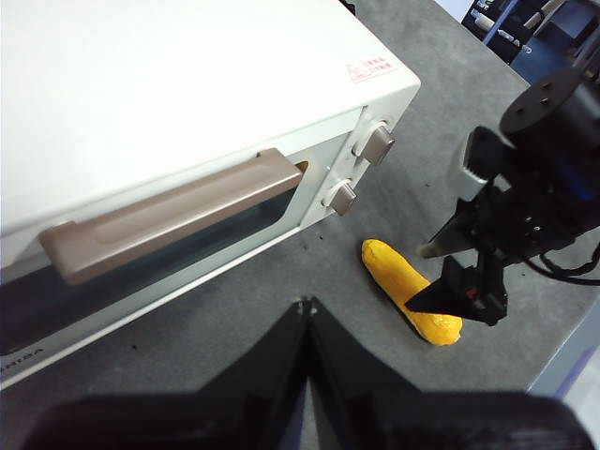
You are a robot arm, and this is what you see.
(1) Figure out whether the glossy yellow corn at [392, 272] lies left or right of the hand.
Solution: right
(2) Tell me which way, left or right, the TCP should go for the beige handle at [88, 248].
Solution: left
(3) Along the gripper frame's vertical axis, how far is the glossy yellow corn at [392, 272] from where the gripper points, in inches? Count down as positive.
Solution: 5.1
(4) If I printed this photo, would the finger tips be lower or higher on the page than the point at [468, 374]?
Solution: higher
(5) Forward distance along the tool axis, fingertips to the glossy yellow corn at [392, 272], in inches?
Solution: 11.6
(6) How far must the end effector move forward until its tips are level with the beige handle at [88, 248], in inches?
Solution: 2.7
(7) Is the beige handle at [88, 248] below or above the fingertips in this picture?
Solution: above
